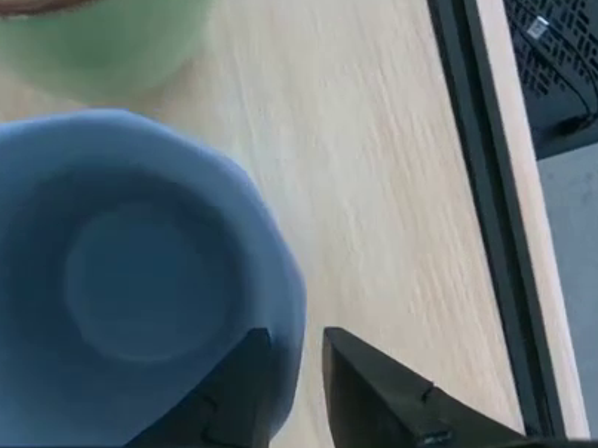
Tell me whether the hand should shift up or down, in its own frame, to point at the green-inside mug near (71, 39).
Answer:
up
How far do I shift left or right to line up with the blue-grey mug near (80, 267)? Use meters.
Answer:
0.073 to the left
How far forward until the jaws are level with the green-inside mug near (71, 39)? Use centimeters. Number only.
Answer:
1.9
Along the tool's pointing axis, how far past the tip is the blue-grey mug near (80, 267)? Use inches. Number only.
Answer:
2.8
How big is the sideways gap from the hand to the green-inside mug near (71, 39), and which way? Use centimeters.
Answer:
4.9 to the left
